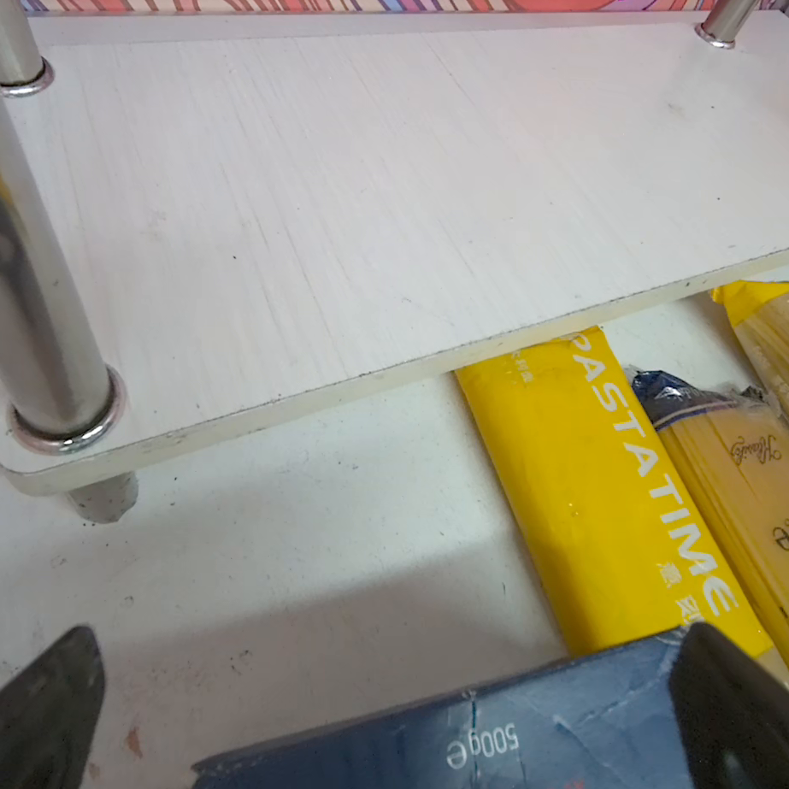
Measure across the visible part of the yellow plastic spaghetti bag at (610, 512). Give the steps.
Physical span ≈ 7.4 cm
Edge pixels: (531, 554), (679, 477)
Span in the image = √((679 − 531)² + (554 − 477)²) = 167 px
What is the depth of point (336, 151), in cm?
26.4
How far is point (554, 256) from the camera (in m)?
0.26
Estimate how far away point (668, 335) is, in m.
0.34
